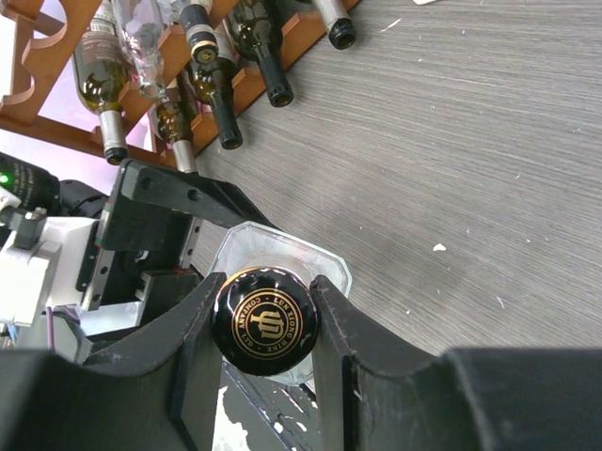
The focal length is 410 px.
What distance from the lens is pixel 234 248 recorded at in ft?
0.615

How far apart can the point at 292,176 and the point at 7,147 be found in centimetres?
53.5

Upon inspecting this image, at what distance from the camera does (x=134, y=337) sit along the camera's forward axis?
3.29 inches

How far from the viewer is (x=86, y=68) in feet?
1.696

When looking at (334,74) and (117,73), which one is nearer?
(334,74)

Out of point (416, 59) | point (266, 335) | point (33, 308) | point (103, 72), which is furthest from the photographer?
point (103, 72)

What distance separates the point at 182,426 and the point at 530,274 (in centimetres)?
30.3

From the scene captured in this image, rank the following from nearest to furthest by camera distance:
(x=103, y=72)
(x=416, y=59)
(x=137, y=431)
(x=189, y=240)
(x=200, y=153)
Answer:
(x=137, y=431)
(x=189, y=240)
(x=416, y=59)
(x=103, y=72)
(x=200, y=153)

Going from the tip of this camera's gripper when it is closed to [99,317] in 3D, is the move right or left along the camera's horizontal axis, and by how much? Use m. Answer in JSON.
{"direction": "left", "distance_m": 0.134}

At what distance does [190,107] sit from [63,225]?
408 millimetres

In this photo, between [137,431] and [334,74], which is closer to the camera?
[137,431]

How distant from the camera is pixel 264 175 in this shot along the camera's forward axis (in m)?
0.526

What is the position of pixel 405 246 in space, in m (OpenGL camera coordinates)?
(0.095, -0.020, -0.380)

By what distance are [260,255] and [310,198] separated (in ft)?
0.935

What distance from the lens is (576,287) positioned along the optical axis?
291 millimetres

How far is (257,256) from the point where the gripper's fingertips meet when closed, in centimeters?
3.9

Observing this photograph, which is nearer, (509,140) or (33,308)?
(33,308)

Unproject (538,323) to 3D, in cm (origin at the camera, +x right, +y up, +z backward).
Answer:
(17.0, -7.1, -30.2)

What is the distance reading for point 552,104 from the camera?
32.0 centimetres

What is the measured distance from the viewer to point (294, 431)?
1.389ft

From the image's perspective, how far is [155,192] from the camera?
9.91 inches

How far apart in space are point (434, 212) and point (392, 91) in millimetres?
136

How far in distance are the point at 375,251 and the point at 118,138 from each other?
348 millimetres

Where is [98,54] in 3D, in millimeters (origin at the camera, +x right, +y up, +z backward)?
(-268, 225, -519)

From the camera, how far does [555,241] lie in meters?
0.304

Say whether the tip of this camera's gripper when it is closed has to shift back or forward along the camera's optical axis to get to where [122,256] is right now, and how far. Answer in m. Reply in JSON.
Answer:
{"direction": "forward", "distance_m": 0.129}

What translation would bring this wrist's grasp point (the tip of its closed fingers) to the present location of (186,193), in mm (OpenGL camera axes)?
(-62, 41, -114)
